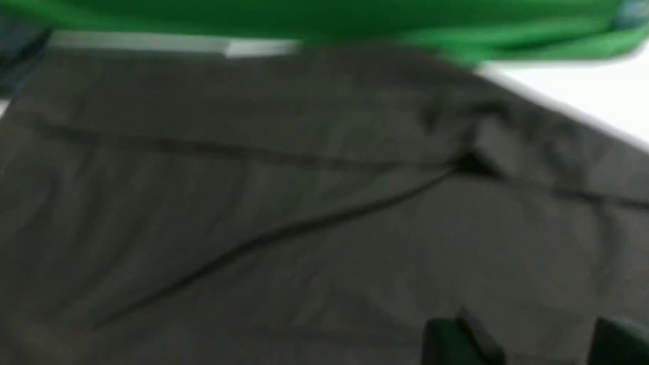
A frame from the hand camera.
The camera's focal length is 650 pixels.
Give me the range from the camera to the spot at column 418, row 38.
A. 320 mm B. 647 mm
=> B. 647 mm
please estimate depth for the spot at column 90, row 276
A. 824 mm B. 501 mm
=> B. 501 mm
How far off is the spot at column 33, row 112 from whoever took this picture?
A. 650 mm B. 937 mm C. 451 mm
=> A. 650 mm
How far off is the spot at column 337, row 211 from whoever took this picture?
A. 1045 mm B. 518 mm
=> B. 518 mm
